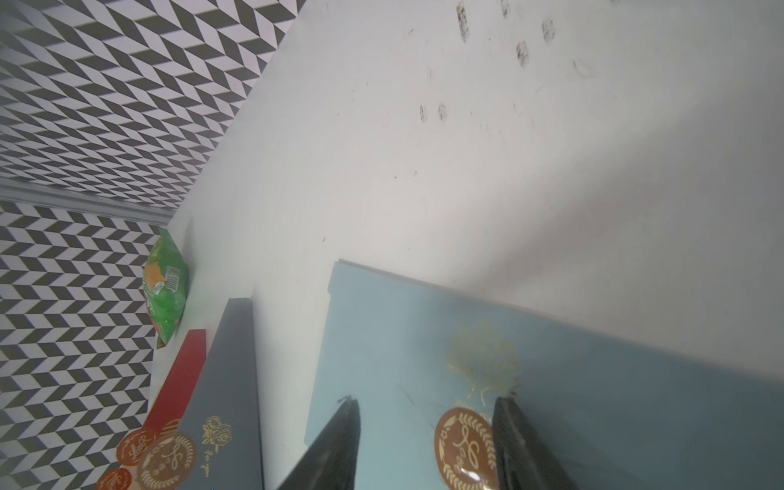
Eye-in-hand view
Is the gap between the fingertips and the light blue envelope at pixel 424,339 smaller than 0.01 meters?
Nope
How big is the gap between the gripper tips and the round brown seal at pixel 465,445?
It measures 2.2 centimeters.
